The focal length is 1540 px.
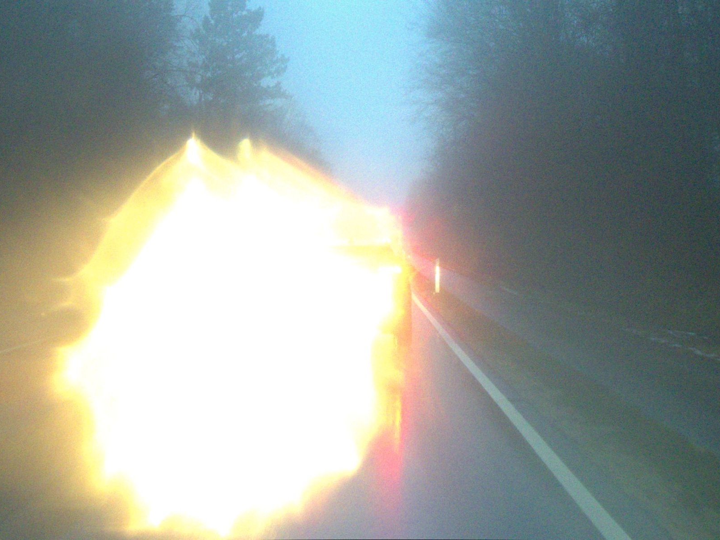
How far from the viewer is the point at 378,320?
21.0m

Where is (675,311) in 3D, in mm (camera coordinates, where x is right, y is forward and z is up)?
(8613, 41949, -1123)

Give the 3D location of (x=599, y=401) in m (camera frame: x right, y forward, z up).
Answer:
(2.36, 15.11, -1.28)

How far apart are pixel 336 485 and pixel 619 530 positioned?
12.8 meters

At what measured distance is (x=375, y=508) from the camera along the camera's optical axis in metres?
20.6

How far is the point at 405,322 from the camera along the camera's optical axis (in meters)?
21.0

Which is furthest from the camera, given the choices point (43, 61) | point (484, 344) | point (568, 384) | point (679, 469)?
point (43, 61)

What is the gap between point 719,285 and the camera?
41.1 metres

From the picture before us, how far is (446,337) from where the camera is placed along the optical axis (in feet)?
68.6

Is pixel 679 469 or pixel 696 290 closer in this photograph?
pixel 679 469

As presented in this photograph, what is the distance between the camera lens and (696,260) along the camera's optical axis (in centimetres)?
4049

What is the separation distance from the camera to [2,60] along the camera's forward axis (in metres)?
55.0

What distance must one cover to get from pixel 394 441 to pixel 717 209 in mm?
22462

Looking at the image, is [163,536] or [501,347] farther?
[501,347]

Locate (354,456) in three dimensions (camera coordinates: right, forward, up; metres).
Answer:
(-0.07, 20.95, -2.52)

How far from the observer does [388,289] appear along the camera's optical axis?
21006mm

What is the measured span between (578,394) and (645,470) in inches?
185

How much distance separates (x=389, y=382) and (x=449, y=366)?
85cm

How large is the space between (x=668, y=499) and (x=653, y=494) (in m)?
0.28

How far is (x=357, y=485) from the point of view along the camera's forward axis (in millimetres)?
20961

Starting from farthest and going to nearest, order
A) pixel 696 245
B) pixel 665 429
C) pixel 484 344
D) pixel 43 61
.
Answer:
pixel 43 61, pixel 696 245, pixel 484 344, pixel 665 429

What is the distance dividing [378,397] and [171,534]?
43.5ft

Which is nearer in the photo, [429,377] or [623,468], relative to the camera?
[623,468]
